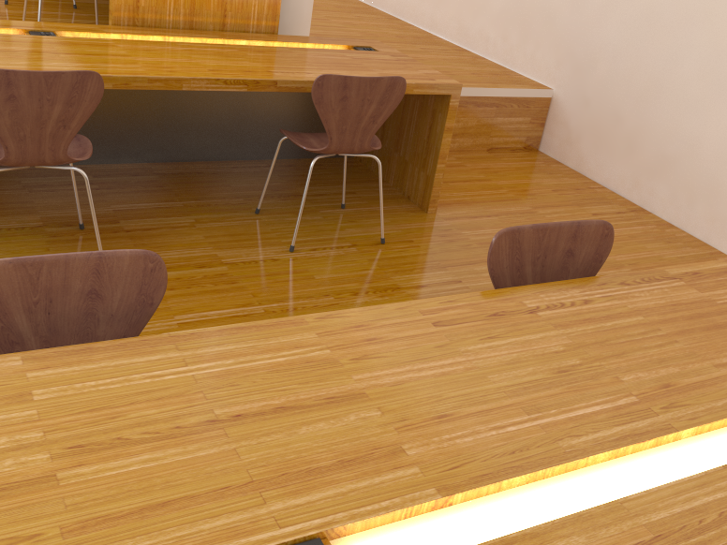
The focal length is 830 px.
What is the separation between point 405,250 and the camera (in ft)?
11.1

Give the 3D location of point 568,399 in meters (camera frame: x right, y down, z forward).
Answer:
(0.36, 0.22, 1.46)

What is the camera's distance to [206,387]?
1.33 metres

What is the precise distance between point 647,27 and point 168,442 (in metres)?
3.76

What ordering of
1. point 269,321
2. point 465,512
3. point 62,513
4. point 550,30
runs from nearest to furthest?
point 62,513 < point 465,512 < point 269,321 < point 550,30

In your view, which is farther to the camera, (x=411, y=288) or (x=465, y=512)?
(x=411, y=288)

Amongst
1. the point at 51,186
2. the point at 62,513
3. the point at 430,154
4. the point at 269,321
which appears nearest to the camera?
the point at 62,513

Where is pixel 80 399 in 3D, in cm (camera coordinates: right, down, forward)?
(-43, 19, 126)

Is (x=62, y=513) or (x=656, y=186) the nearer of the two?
(x=62, y=513)

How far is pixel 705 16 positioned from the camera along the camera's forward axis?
3883 millimetres

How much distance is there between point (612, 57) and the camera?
4.41 metres

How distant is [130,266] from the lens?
4.99 feet

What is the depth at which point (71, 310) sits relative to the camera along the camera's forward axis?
1.50 m

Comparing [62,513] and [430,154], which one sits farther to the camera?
[430,154]

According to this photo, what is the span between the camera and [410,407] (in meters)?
1.37

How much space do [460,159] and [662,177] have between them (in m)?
1.07

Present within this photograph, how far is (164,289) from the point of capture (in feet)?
5.12

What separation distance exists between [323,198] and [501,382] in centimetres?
238

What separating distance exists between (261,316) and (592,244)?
3.81 feet

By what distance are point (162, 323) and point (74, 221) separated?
0.80 metres

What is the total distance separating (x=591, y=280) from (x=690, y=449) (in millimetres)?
582

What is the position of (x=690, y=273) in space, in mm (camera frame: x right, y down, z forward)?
(816, 3, 2053)

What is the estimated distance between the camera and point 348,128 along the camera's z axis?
3.10 meters
